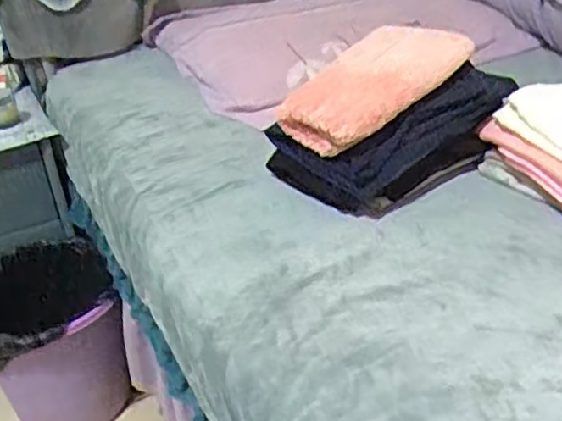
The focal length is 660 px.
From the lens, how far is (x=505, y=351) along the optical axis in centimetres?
57.0

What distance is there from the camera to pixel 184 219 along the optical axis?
0.797 metres

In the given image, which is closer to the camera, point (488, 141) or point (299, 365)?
point (299, 365)

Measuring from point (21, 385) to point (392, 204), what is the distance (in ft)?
2.516

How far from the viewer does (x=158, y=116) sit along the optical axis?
1.040 m

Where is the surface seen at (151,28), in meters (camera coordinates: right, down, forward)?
(-0.250, -0.351, 1.261)

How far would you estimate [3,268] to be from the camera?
121.2 cm

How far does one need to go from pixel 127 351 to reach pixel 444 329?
2.158ft

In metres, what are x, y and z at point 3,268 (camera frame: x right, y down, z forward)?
(-0.514, 0.107, 1.212)

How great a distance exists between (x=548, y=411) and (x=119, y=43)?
1.132 meters

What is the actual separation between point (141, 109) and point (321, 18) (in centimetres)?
44.4

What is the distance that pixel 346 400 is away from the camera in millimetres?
541

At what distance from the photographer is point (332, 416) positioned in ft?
1.736

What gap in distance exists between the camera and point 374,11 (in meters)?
1.312

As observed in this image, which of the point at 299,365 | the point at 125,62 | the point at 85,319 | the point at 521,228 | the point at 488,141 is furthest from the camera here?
the point at 125,62

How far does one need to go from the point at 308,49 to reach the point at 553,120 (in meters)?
0.632

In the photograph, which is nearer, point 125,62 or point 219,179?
point 219,179

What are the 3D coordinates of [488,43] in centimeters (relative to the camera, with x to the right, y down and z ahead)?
(36.2, -29.1, 115.1)

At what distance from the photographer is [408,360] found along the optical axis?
567 millimetres

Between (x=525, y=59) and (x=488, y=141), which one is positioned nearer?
(x=488, y=141)

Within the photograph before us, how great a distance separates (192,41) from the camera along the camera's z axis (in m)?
1.244

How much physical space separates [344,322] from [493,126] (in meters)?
0.352

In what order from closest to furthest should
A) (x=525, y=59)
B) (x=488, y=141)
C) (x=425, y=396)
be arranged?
(x=425, y=396)
(x=488, y=141)
(x=525, y=59)
